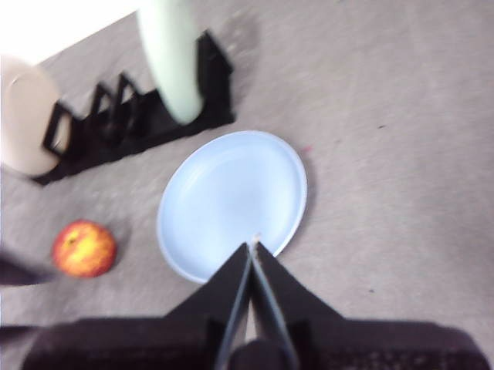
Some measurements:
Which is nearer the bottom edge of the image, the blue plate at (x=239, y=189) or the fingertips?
the fingertips
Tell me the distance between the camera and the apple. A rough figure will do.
17 inches
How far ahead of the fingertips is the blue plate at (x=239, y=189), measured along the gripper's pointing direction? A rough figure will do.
12 inches
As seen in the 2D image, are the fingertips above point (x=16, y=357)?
yes
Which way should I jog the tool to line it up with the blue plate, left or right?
left
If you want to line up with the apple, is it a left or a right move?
left
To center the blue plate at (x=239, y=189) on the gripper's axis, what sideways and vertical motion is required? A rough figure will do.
left by 1 inch; down by 4 inches
